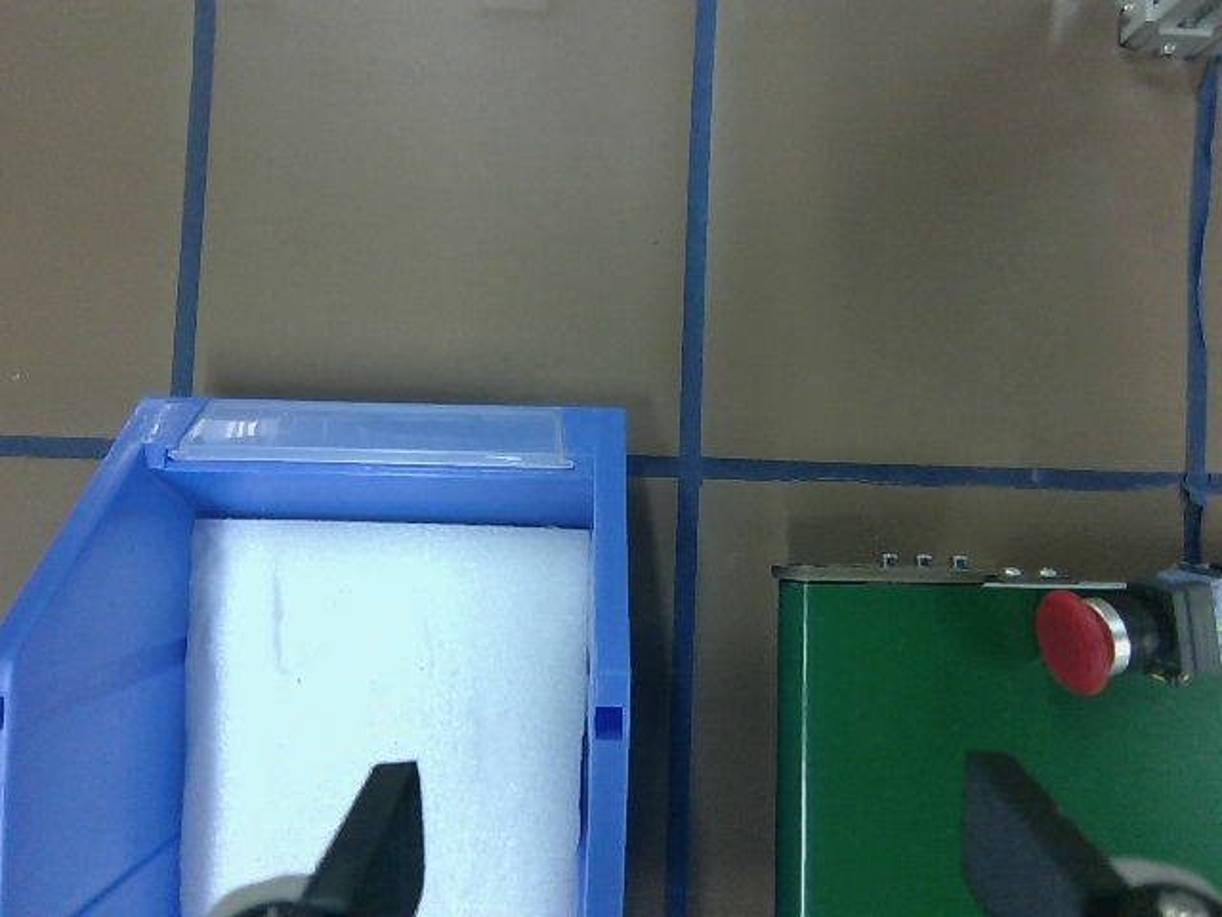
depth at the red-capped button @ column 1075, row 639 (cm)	33.5
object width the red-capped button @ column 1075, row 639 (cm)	2.8
